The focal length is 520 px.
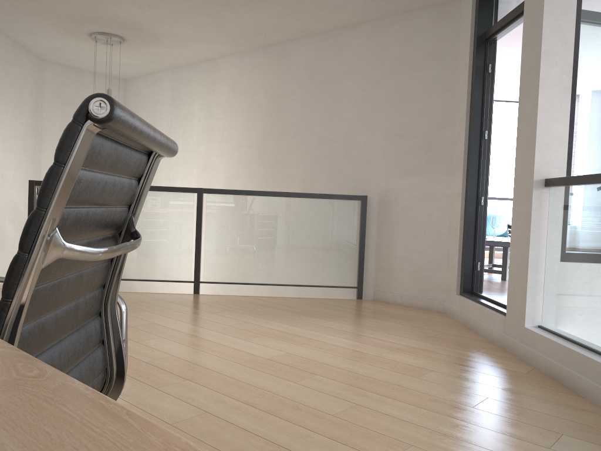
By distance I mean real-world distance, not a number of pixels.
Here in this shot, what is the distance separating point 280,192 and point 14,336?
432 cm

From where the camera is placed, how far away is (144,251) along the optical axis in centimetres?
489

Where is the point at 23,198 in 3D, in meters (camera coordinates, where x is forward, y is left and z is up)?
(6.66, 3.55, 0.35)

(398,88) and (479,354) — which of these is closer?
(479,354)

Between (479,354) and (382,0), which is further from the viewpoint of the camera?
(382,0)

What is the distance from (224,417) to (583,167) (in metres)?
2.69

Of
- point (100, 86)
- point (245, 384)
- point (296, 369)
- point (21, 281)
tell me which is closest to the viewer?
point (21, 281)

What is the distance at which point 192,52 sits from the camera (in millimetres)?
6391

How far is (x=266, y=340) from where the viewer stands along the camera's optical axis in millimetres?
3328

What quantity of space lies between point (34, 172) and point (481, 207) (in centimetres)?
575

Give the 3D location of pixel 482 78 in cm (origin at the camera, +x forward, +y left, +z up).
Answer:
(419, -146, 118)

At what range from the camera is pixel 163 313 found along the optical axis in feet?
13.2

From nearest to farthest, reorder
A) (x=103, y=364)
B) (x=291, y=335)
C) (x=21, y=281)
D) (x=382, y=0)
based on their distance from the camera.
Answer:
(x=21, y=281)
(x=103, y=364)
(x=291, y=335)
(x=382, y=0)

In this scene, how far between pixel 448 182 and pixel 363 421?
2.87 metres

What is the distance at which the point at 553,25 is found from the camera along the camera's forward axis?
310cm

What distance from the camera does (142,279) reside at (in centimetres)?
489

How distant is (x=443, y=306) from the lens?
454cm

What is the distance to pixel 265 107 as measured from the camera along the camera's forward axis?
237 inches

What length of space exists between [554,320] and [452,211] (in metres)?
1.62

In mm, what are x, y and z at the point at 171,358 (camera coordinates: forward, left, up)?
(2867, 710, -732)

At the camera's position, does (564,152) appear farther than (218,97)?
No

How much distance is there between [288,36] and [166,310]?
325cm

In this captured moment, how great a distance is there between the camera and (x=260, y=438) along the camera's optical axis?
1934 millimetres
